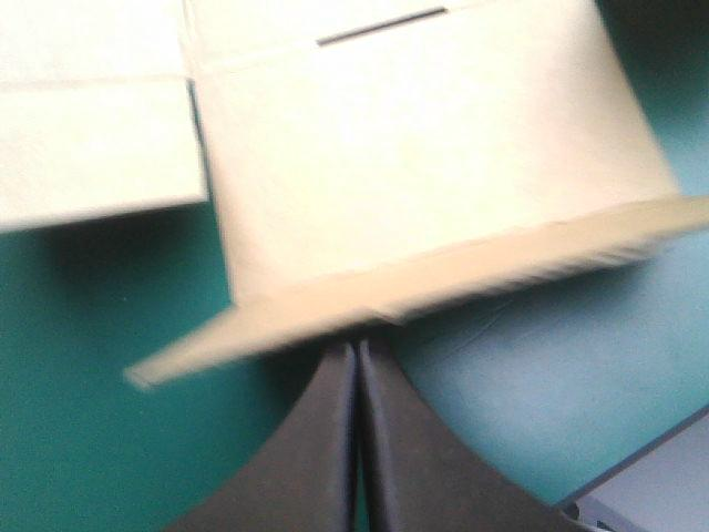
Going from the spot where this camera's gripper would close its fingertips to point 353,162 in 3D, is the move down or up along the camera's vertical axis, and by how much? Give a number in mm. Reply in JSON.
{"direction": "up", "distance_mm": 62}

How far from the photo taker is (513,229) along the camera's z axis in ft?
0.679

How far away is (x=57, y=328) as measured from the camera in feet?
0.725

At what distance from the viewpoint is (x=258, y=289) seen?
0.213m

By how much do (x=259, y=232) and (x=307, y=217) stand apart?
2.0cm

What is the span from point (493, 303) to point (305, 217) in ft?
0.263

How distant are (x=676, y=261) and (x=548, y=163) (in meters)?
0.058

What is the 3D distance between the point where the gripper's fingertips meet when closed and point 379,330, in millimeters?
90

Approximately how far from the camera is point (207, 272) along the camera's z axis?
22.0cm

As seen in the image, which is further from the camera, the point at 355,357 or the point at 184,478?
the point at 184,478

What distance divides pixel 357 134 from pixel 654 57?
0.404 feet

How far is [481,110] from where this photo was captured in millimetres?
222

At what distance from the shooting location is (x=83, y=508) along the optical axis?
204 mm

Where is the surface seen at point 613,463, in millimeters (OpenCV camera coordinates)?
(91, 78, 192)

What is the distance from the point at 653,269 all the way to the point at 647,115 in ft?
0.203

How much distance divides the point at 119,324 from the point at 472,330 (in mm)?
138

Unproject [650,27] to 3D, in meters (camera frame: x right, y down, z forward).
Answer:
(0.122, -0.086, 0.226)

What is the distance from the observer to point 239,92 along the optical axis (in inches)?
9.23

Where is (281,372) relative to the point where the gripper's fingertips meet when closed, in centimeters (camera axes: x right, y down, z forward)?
(-2.8, 2.0, 8.8)

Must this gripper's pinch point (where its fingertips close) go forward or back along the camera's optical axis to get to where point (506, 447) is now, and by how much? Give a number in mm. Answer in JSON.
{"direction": "forward", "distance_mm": 76}

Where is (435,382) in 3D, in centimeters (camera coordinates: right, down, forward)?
(3.2, 5.4, 20.3)

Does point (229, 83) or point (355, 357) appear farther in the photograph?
point (229, 83)

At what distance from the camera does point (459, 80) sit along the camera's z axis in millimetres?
226

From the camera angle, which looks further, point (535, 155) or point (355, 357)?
point (535, 155)

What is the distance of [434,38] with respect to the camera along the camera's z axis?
0.760 feet
